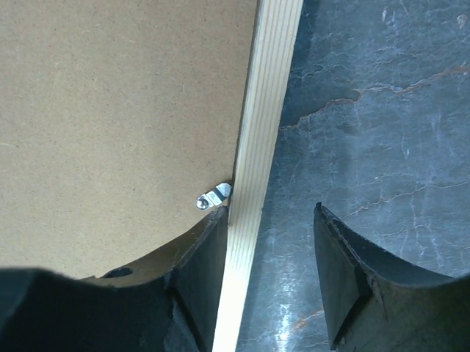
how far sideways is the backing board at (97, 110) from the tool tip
left: 7.6 centimetres
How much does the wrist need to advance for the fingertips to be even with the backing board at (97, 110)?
3.0 centimetres
